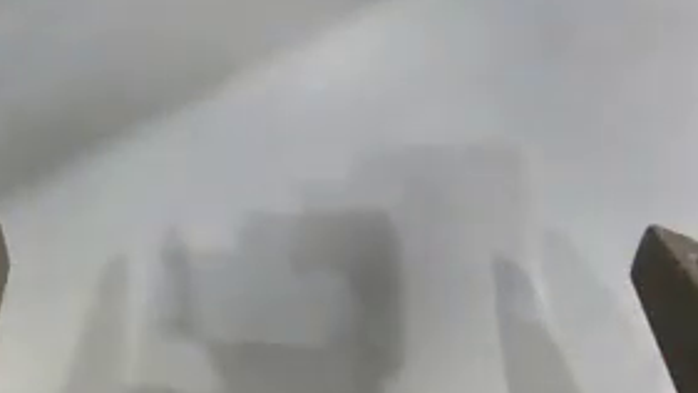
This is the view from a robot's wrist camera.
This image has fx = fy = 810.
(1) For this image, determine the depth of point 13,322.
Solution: 22 centimetres
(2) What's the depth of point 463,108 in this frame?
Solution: 24 centimetres
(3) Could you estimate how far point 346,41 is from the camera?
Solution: 25 centimetres
